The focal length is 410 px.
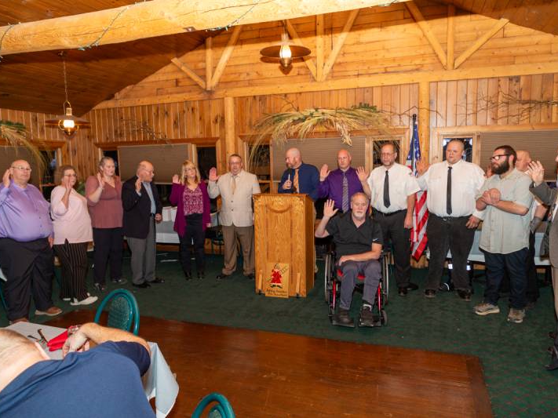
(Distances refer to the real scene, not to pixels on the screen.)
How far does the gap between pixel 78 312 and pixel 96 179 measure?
1.65 metres

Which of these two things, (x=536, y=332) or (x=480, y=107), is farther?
(x=480, y=107)

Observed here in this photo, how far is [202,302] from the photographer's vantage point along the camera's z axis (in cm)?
471

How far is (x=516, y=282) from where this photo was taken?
385 centimetres

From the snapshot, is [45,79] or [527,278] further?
[45,79]

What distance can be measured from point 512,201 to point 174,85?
5.86 metres

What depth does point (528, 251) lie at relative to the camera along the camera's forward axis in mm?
4121

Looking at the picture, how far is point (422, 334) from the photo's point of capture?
3.68 meters

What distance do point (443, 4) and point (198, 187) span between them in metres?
4.31

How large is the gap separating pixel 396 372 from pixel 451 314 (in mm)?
1471

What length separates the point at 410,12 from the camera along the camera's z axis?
19.2ft

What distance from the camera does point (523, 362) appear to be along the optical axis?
10.2ft

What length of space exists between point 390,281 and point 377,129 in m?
2.31

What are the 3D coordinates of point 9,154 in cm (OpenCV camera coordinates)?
(-459, -92, 711)

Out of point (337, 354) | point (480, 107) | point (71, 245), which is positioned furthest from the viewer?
point (480, 107)

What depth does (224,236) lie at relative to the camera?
5668mm

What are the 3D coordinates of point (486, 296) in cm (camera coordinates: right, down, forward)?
(214, 90, 415)

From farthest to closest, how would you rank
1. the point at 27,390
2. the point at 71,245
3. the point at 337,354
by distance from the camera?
1. the point at 71,245
2. the point at 337,354
3. the point at 27,390

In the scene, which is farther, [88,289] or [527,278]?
[88,289]

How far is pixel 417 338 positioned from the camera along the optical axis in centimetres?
360

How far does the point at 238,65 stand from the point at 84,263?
409cm

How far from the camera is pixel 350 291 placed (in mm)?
3857

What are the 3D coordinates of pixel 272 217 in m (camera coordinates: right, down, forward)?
(-0.07, 0.10, 4.74)
